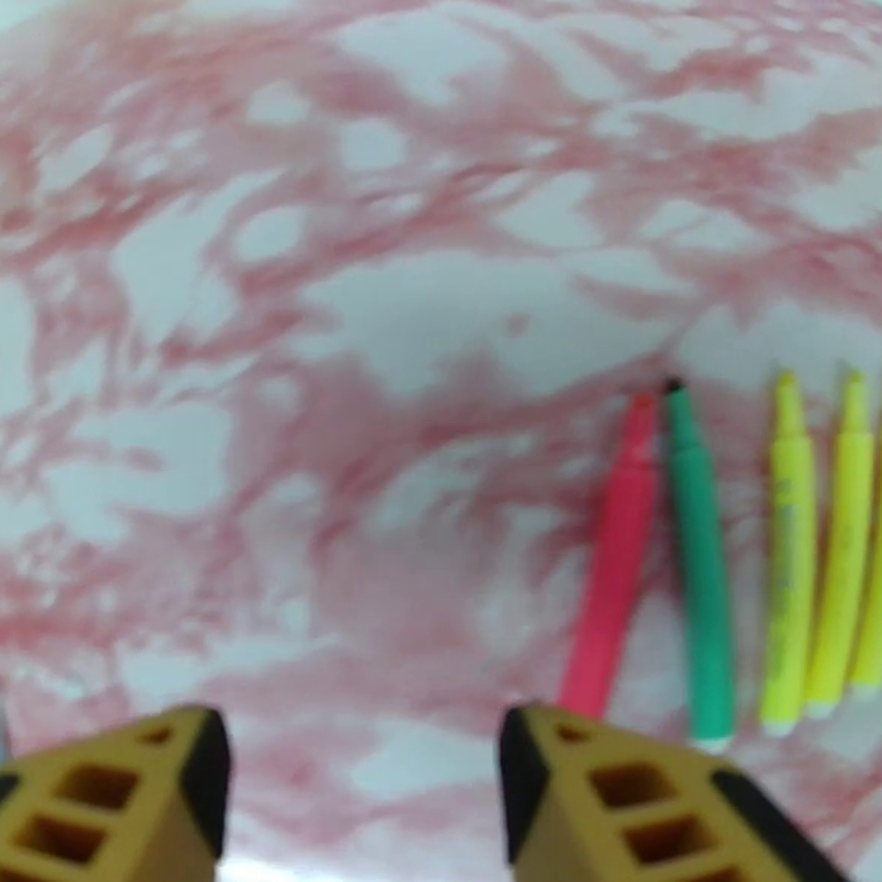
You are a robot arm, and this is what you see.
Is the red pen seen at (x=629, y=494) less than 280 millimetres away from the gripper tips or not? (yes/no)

Yes.

